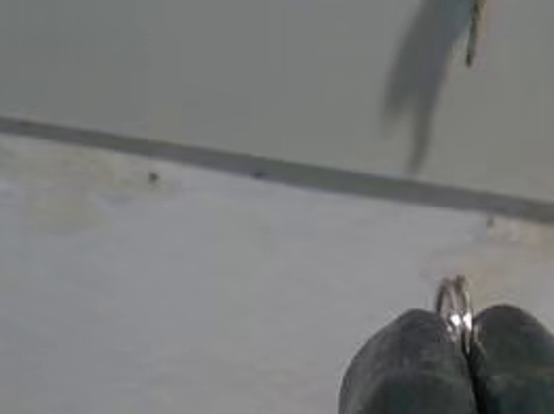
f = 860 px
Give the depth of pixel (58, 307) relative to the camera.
Roughly 436 millimeters
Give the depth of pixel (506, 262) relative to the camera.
Roughly 388 millimeters
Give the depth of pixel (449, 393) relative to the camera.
Roughly 71 millimeters
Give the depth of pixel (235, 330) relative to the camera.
Roughly 421 millimeters
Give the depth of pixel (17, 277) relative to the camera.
Roughly 436 millimeters
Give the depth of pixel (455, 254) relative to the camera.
Roughly 391 millimeters
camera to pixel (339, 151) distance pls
Roughly 389 millimeters
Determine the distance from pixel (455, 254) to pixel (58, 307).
Roughly 197 millimeters
